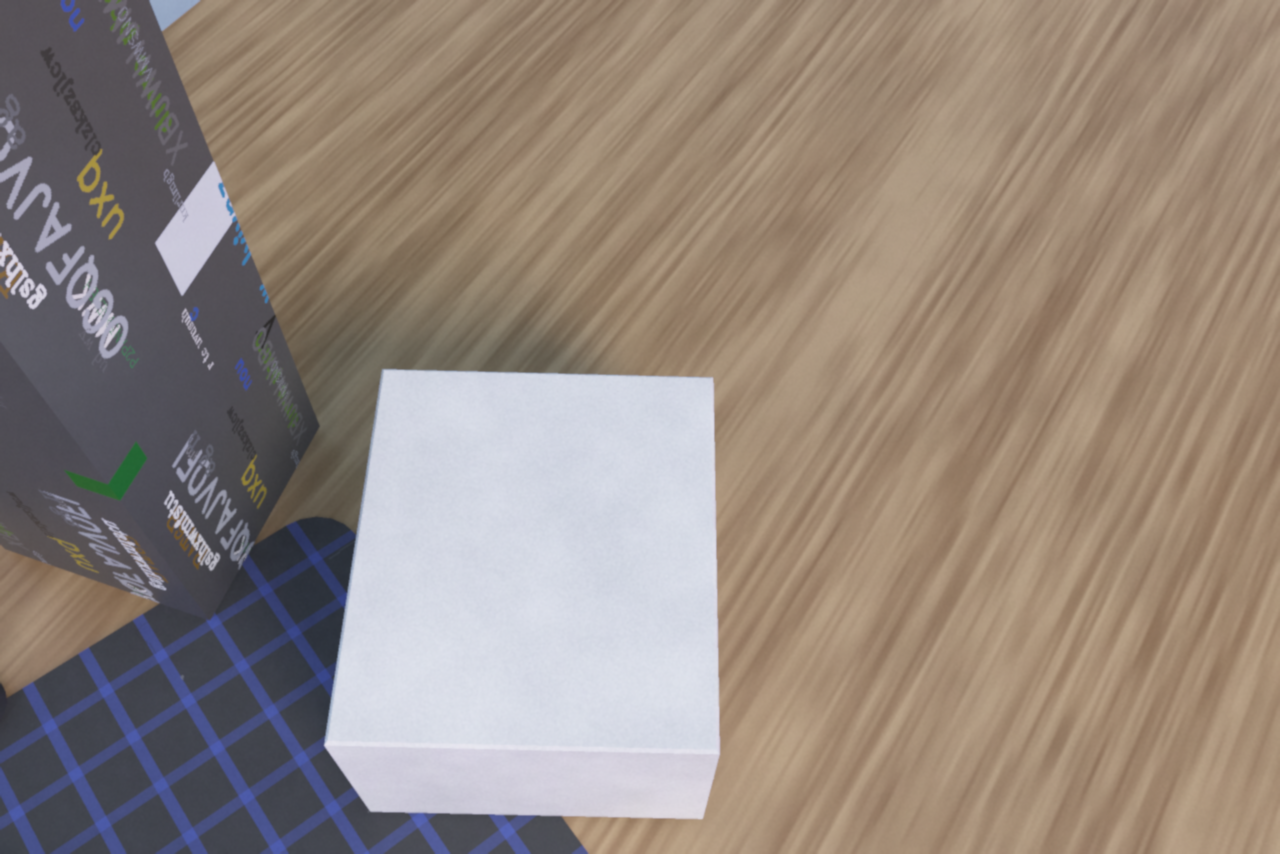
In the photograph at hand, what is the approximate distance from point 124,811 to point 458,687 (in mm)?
117

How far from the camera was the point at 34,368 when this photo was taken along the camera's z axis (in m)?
0.248

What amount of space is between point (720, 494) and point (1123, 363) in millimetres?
150

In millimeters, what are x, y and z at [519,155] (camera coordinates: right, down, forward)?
(-46, -103, 459)

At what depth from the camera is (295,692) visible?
13.72 inches

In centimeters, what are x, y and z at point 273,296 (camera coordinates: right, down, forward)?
(-12.8, -4.6, 42.3)

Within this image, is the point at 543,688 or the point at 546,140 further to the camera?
the point at 546,140

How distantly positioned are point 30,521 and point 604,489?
161mm

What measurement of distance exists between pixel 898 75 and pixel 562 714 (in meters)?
0.316

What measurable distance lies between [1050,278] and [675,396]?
0.179 meters

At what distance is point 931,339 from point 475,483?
18.4cm

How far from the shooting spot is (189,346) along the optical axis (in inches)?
11.93

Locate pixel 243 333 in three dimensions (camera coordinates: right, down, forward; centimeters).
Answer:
(-10.7, -2.5, 32.7)

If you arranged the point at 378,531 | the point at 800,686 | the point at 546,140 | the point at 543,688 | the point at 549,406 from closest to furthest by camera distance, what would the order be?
the point at 543,688
the point at 378,531
the point at 549,406
the point at 800,686
the point at 546,140

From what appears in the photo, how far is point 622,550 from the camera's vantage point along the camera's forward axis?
304 millimetres

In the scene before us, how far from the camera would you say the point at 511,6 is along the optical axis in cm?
50.2

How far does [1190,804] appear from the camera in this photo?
0.337 m

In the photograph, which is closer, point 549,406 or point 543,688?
point 543,688

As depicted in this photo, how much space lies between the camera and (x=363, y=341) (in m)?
0.413

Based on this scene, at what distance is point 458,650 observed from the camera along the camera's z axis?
0.949 ft

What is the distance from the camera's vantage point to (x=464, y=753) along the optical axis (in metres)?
0.281

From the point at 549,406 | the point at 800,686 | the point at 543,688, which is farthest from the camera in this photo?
the point at 800,686
